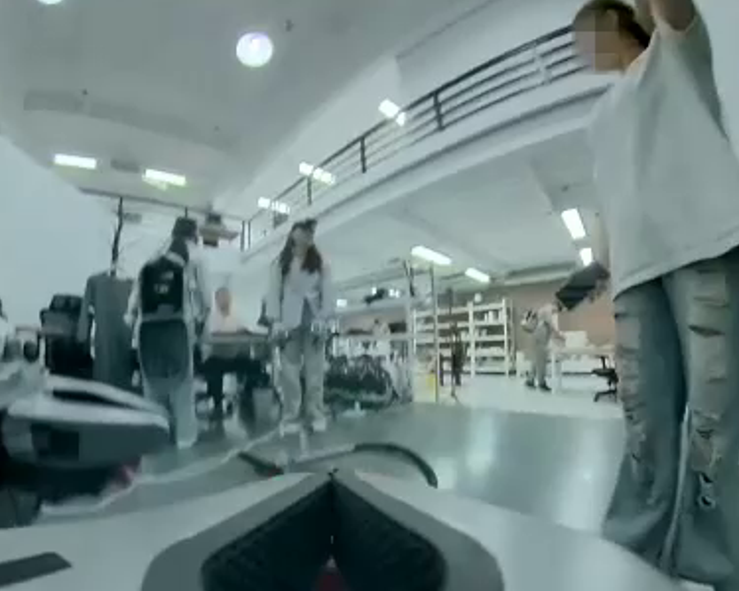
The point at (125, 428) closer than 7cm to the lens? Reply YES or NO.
NO
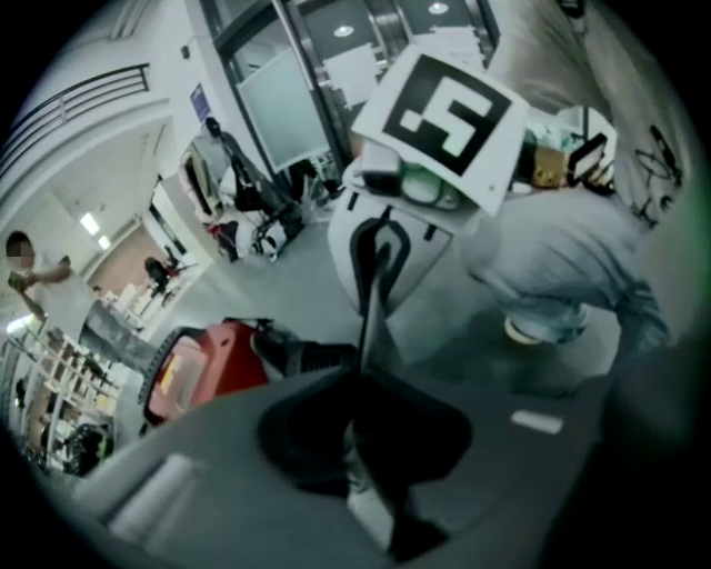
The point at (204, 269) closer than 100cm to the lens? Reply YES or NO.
NO
